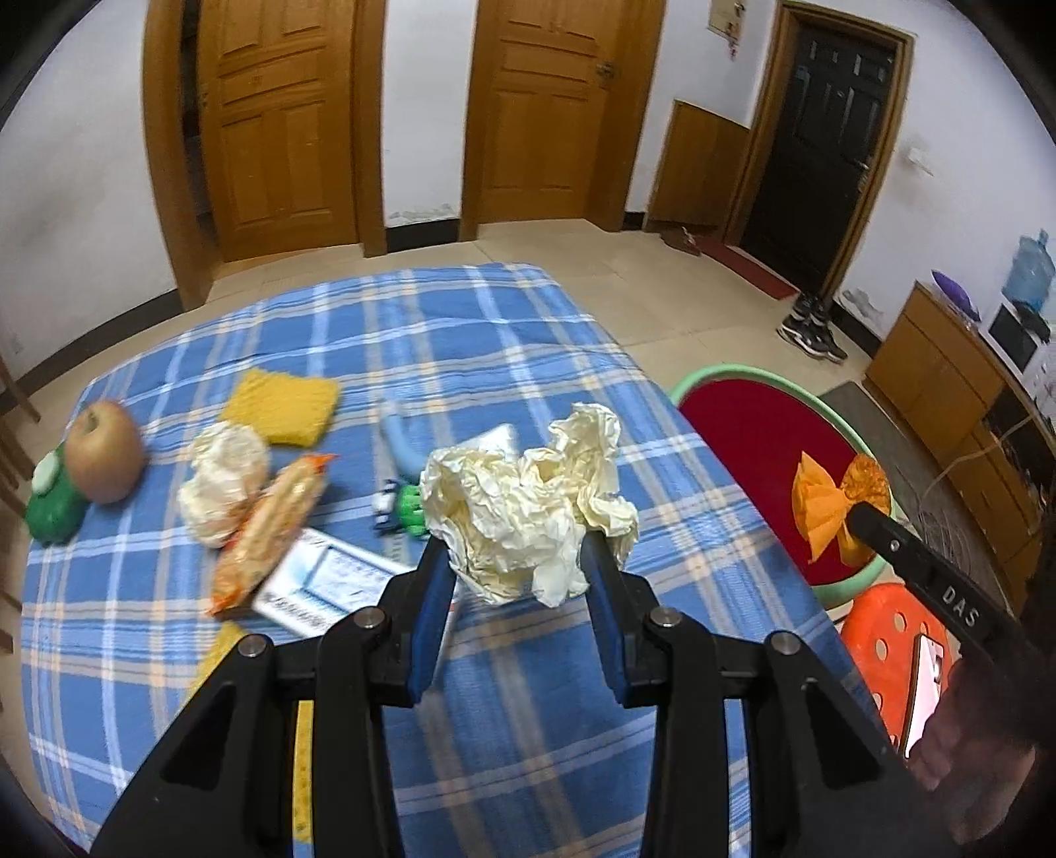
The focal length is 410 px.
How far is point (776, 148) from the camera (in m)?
1.77
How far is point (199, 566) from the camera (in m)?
0.16
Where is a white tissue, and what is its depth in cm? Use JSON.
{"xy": [511, 523], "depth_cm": 10.0}
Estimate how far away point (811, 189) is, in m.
1.68
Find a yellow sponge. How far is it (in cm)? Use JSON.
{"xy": [288, 409], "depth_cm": 22.7}
